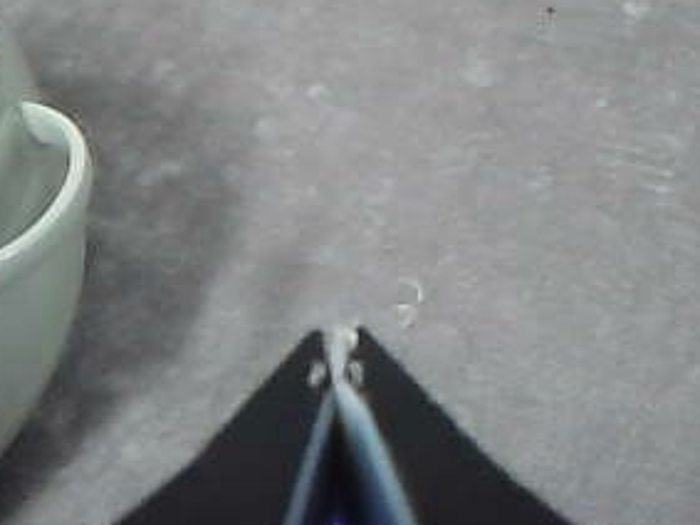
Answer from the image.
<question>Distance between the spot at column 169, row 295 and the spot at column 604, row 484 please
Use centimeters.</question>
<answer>17.3</answer>
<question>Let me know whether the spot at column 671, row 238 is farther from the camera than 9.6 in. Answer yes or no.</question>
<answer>yes</answer>
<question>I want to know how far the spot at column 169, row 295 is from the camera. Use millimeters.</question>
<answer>430</answer>
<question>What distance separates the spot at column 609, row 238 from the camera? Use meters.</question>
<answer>0.433</answer>
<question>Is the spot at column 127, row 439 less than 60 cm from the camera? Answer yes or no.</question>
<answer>yes</answer>
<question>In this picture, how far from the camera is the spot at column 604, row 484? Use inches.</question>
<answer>14.6</answer>
